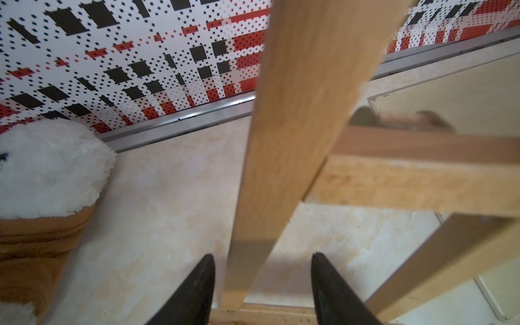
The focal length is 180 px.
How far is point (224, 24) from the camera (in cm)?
23.6
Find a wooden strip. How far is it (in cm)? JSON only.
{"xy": [474, 243], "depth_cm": 6.9}
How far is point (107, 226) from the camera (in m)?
0.239
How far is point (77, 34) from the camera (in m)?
0.191
